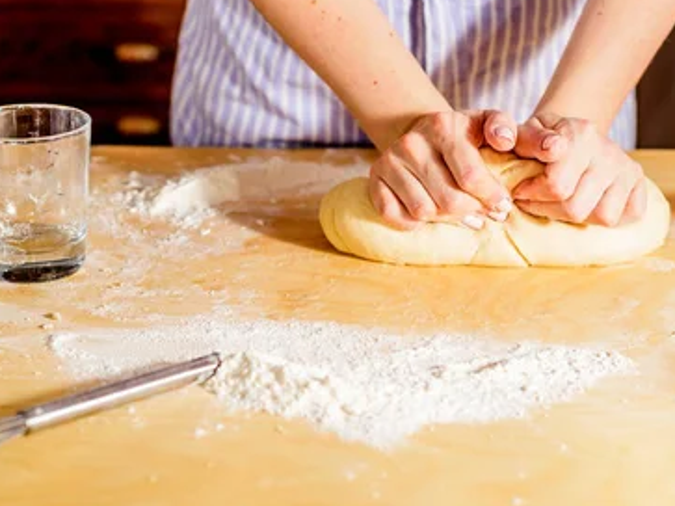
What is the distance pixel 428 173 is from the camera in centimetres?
102

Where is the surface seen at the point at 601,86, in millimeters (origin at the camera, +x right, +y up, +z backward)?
(235, 148, -1125)

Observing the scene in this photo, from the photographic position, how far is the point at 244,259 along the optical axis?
1.04 metres

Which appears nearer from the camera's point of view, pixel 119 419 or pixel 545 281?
pixel 119 419

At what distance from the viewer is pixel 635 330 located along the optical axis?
90 centimetres

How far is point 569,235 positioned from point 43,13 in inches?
65.4

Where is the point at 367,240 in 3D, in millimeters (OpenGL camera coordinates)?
(24, 10, -1025)

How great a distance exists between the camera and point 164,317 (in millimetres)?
923

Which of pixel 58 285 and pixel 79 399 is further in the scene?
pixel 58 285

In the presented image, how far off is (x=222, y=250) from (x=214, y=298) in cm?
10

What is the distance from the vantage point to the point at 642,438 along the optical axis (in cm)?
75

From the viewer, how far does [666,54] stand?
199 cm

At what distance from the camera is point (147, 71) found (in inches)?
97.2

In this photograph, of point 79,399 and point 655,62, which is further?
point 655,62

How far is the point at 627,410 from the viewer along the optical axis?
786 mm

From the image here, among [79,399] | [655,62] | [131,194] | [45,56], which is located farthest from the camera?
[45,56]

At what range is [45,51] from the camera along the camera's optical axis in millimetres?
2457

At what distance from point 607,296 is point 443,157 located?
17cm

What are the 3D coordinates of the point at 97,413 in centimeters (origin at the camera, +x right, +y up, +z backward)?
(-15, -10, -78)

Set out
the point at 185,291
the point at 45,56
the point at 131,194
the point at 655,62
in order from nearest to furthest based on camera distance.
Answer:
the point at 185,291 < the point at 131,194 < the point at 655,62 < the point at 45,56

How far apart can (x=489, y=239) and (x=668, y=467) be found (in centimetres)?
33

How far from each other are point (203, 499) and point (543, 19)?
80 centimetres

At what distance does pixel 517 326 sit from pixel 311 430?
0.71 feet
